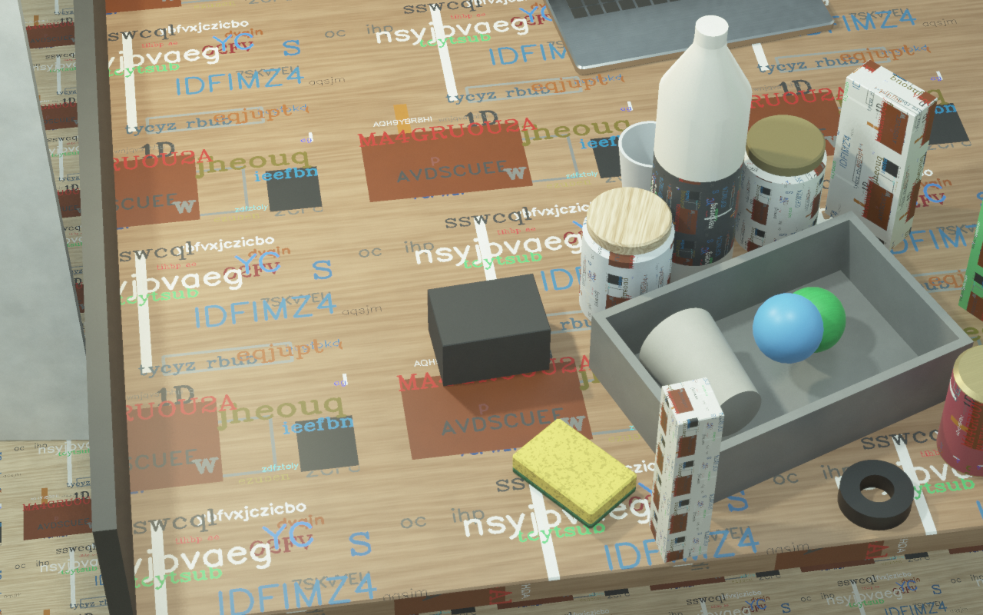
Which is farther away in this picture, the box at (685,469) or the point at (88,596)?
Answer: The point at (88,596)
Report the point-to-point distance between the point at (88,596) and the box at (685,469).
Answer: 1.23 metres
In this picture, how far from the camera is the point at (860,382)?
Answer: 2.05 metres
